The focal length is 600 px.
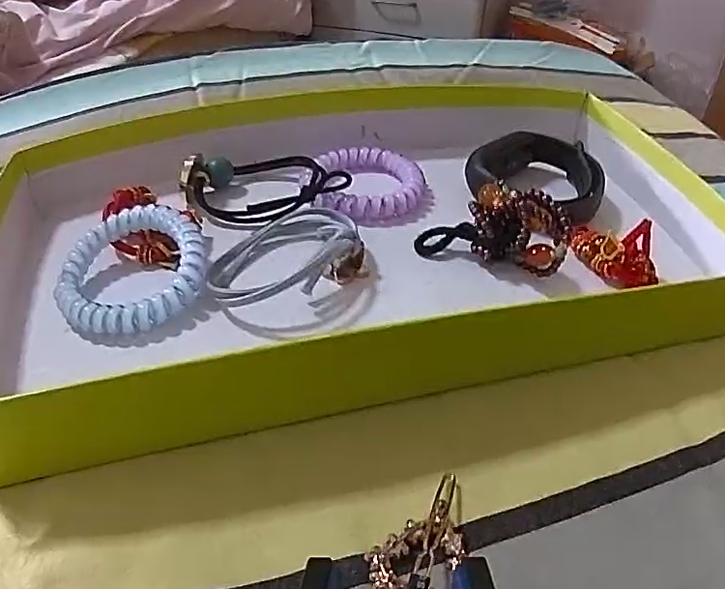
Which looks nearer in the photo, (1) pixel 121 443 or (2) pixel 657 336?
(1) pixel 121 443

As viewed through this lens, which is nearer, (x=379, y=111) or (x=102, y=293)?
(x=102, y=293)

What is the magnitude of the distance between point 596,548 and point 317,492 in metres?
0.074

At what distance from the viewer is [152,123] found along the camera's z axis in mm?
240

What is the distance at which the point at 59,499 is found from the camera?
0.445 feet

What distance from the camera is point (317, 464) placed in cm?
14.9

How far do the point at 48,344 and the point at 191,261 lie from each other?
0.055 meters

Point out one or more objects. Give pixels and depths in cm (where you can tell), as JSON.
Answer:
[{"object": "blue coil tie", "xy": [130, 287]}, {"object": "lime-green tray", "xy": [311, 394], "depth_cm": 15.0}, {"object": "black wristband", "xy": [534, 166], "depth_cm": 27.8}, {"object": "red ornament", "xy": [621, 253], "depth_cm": 21.0}, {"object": "purple coil tie", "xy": [374, 183]}, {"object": "rumpled duvet", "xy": [70, 7], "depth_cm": 81.0}]

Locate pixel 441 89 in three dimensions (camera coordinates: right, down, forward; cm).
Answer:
(3.6, -10.0, 27.3)

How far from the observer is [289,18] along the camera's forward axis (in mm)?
1151

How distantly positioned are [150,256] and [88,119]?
6.81 inches

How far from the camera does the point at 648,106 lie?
1.246ft

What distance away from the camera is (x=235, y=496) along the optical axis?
141 millimetres

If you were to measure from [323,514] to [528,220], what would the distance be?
0.122 metres

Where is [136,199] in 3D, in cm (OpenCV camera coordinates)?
(-9.1, -4.1, 22.8)

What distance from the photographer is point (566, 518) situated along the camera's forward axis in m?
0.139

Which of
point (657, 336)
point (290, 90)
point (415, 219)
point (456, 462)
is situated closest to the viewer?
point (456, 462)

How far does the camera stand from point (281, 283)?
17.7 centimetres
